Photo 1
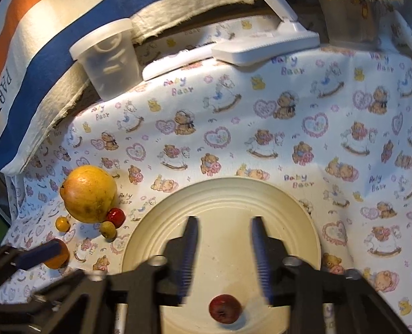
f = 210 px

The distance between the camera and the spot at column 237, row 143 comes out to 27.6 cm.
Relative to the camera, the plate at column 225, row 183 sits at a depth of 24.5 cm.
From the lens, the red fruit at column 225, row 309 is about 13.2 cm away.
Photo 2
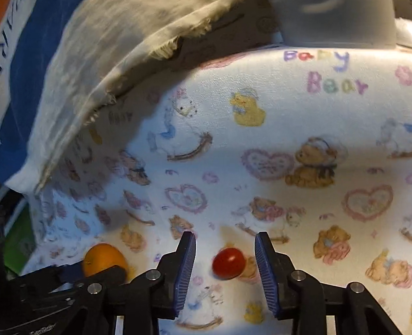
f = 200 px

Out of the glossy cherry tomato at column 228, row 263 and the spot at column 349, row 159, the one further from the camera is the glossy cherry tomato at column 228, row 263.
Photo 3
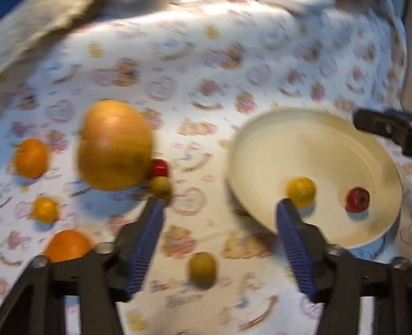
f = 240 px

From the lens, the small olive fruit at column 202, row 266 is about 16.9 cm away.
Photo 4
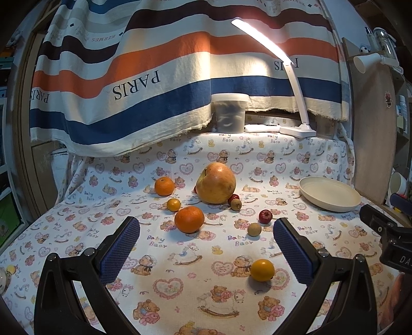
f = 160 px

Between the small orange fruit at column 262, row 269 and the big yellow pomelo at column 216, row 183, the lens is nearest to the small orange fruit.
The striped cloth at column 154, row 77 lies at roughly 31.6 cm from the camera.
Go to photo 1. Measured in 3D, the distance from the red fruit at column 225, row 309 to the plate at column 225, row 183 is 14.5 cm.
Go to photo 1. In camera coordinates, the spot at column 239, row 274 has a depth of 17.4 cm.
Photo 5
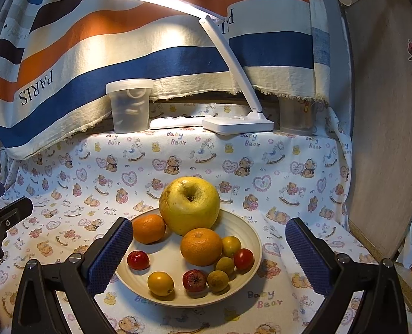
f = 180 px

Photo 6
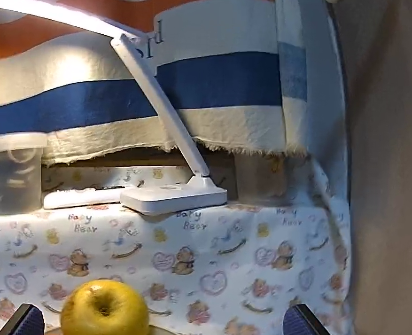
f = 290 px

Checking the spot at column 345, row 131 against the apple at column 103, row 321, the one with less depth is the apple at column 103, row 321.
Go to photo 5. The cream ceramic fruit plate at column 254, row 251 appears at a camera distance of 21.1 cm.
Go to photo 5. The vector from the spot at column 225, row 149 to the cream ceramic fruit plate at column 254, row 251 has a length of 18.3 cm.
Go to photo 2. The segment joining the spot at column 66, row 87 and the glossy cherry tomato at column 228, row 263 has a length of 16.2 cm.
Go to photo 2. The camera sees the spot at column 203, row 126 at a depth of 10.7 cm.
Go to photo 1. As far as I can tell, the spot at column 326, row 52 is 18.3 cm from the camera.
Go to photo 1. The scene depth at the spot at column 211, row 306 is 13.7 cm.
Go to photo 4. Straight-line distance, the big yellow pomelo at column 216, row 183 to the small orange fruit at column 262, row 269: 18.4 cm.
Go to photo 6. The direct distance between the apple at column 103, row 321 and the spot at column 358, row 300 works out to 32.6 cm.
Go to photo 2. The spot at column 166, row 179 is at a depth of 15.0 cm.
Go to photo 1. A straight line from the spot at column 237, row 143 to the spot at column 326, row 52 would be 16.8 cm long.
